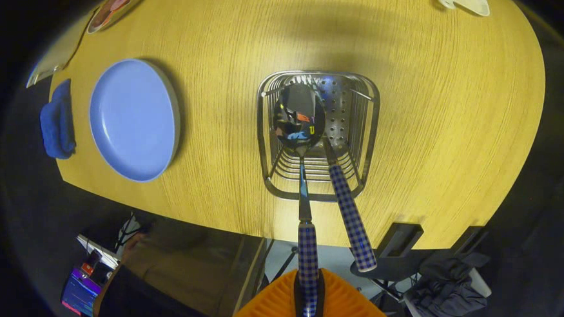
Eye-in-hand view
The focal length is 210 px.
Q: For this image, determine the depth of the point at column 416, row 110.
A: 0.208 m
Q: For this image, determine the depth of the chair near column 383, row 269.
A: 0.739 m
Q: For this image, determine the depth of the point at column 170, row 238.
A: 0.418 m
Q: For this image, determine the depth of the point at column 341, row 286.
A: 0.093 m
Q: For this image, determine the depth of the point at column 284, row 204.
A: 0.294 m
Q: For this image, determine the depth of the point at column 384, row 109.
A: 0.217 m
